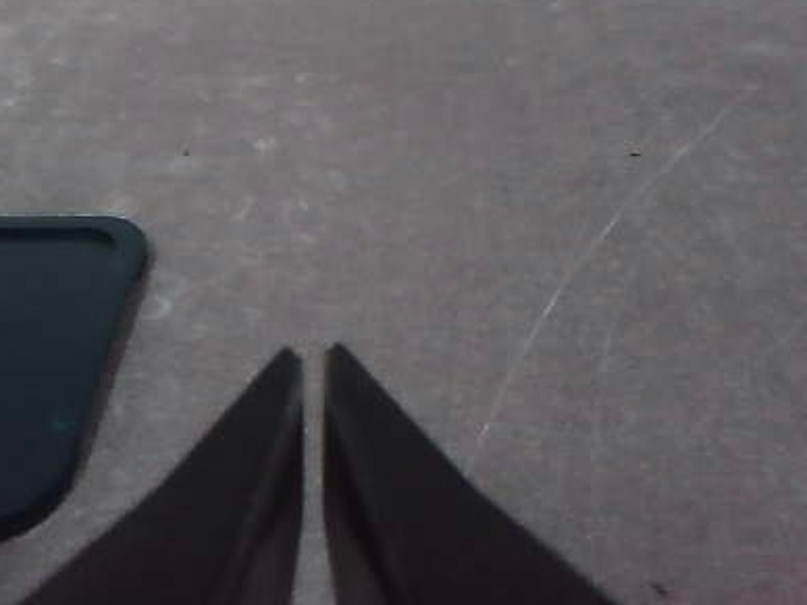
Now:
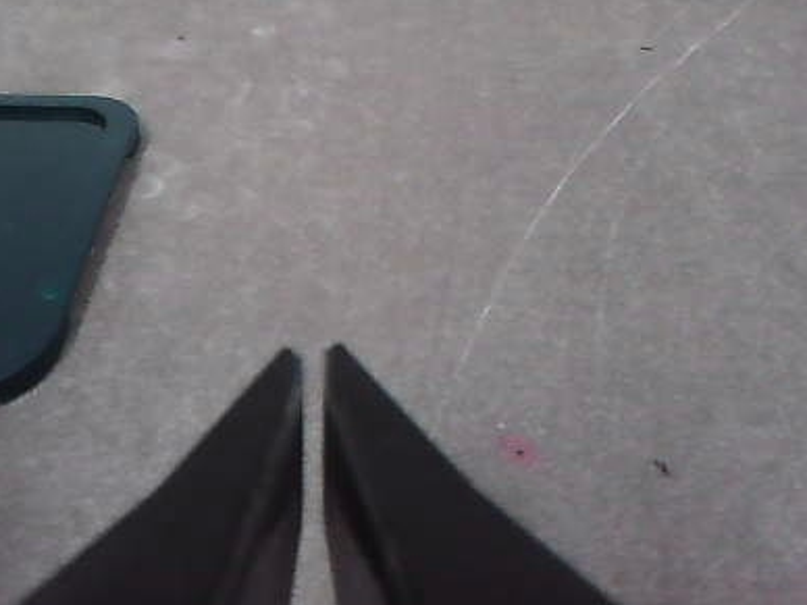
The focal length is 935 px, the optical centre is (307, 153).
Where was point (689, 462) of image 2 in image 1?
[686, 583]
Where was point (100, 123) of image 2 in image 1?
[109, 243]
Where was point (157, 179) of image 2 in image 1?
[163, 299]
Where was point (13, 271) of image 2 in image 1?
[25, 398]
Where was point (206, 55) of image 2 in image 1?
[211, 170]
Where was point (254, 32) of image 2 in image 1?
[256, 145]
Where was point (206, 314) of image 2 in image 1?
hidden
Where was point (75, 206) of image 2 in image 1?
[85, 330]
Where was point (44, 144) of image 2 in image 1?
[55, 266]
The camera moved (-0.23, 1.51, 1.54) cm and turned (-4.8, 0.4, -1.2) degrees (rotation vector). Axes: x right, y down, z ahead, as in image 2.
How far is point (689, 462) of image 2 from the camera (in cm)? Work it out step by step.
In image 1: (686, 583)
Lens distortion: small
Without the rotation = (686, 583) rotated by (4.8, -0.4, 1.2) degrees = (658, 498)
Parallax in y = 498 - 462 = 36 px
Pixels from centre = 498 - 153 = 345 px
Depth = (focal length * move down - pixels from centre * move ahead) / parallax = (935 * 1.51 - 345 * 1.54) / 36 = (1411.85 - 531.3) / 36 = 880.55 / 36 = 24.5 cm
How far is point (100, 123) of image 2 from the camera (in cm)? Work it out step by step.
In image 1: (109, 243)
Lens distortion: small
Without the rotation = (109, 243) rotated by (4.8, -0.4, 1.2) degrees = (102, 160)
Parallax in y = 160 - 123 = 37 px
Pixels from centre = 160 - 153 = 7 px
Depth = (focal length * move down - pixels from centre * move ahead) / parallax = (935 * 1.51 - 7 * 1.54) / 37 = (1411.85 - 10.78) / 37 = 1401.07 / 37 = 37.9 cm
